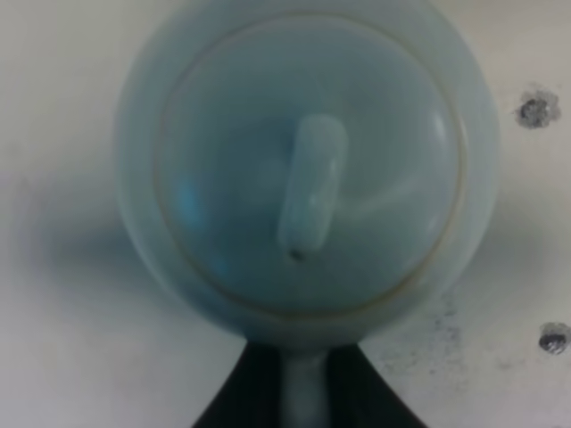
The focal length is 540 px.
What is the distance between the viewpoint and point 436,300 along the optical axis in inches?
6.45

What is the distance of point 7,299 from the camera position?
0.16 metres

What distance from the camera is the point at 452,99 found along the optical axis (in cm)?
14.9

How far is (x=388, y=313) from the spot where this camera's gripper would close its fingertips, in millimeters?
42

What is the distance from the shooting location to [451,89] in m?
0.15

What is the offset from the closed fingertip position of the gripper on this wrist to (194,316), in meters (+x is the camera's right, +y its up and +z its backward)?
(-0.033, 0.000, -0.042)

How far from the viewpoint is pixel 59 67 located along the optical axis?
149 millimetres

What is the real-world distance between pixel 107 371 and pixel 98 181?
0.196 feet

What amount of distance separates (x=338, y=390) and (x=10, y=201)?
0.11 meters

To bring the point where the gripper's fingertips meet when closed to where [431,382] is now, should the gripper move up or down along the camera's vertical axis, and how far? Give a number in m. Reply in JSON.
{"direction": "down", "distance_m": 0.021}

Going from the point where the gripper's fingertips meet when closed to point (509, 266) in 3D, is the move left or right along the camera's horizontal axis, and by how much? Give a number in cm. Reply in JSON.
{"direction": "right", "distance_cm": 6.2}

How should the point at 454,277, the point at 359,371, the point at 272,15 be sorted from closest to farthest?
the point at 359,371 < the point at 272,15 < the point at 454,277

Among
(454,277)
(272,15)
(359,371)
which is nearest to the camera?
(359,371)

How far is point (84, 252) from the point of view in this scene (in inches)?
6.34

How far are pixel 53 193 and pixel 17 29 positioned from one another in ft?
0.15

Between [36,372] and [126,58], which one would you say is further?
[36,372]

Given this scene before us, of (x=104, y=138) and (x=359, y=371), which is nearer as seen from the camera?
(x=359, y=371)

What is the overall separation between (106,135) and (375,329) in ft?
0.31

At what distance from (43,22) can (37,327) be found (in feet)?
0.29

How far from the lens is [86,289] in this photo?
164 millimetres

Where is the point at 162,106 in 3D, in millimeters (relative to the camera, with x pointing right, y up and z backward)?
(-34, 30, -144)

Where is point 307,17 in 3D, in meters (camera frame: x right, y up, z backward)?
(0.004, 0.052, -0.141)

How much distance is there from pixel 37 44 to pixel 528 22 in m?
0.13

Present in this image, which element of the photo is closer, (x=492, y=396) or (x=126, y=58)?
(x=126, y=58)

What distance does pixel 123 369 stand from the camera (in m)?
0.17

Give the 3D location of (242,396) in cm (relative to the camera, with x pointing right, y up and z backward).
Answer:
(-0.8, -3.0, -9.2)

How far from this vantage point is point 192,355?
16.8cm
